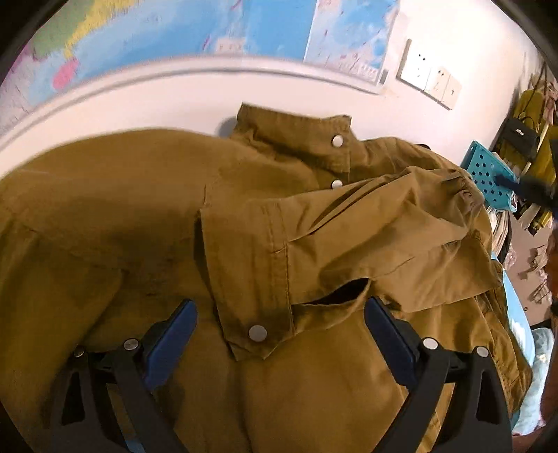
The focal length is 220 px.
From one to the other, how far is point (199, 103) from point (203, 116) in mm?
18

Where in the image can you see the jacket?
[105,223]

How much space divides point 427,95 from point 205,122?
1.423 ft

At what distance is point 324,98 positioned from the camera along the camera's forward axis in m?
0.252

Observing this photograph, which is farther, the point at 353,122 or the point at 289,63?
the point at 353,122

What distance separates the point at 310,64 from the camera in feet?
0.671

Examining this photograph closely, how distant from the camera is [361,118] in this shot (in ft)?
0.975

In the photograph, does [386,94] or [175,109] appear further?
[386,94]

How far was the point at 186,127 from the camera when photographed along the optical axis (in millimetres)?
213

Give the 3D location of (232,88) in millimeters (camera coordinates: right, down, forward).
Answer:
(-54, -173, 200)

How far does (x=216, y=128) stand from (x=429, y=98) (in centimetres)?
43.7

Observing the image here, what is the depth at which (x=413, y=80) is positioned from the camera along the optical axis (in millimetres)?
256

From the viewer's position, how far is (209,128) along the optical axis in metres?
0.227

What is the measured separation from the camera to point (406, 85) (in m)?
0.262

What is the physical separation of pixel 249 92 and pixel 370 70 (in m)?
0.194

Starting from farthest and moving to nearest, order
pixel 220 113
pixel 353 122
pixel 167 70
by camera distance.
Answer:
pixel 353 122, pixel 220 113, pixel 167 70

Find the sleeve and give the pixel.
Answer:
(366, 223)

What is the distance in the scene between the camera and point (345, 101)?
265 millimetres

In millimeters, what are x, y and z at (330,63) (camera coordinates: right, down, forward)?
(70, -233, 209)
